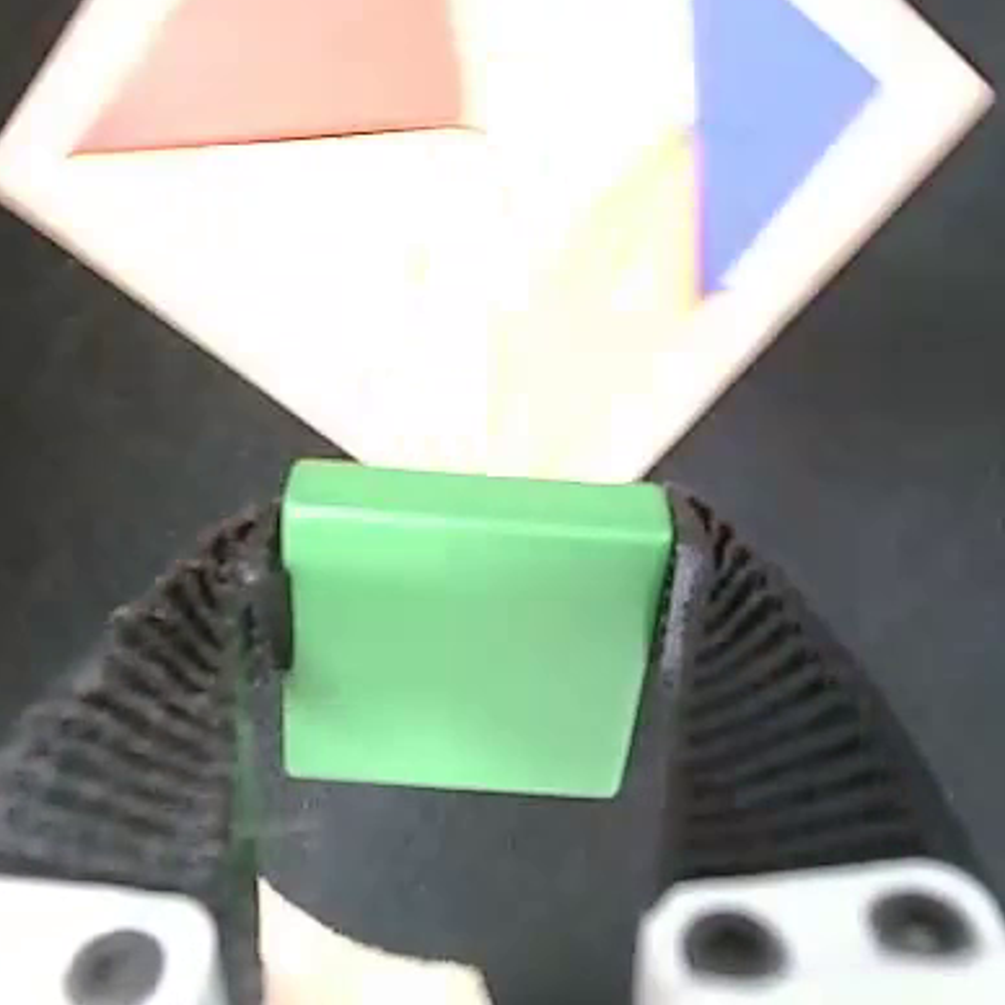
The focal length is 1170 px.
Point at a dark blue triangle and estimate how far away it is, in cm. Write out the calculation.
Pixel: (762, 84)
Edge pixels: (697, 106), (870, 99)
Size in pixels = √((870 - 697)² + (106 - 99)²) = 173 px
Actual size ≈ 3.0 cm
Depth = focal length · actual size / size in pixels = 1170 · 3.0 / 173 = 20.3 cm
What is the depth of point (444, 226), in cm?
21.0
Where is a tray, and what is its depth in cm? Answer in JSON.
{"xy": [24, 172], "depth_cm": 20.7}
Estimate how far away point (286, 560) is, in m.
0.120
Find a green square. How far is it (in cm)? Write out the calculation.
Pixel: (464, 630)
Edge pixels: (291, 619), (651, 646)
Size in pixels = √((651 - 291)² + (646 - 619)²) = 361 px
Actual size ≈ 3.8 cm
Depth = focal length · actual size / size in pixels = 1170 · 3.8 / 361 = 12.3 cm
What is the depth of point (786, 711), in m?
0.096
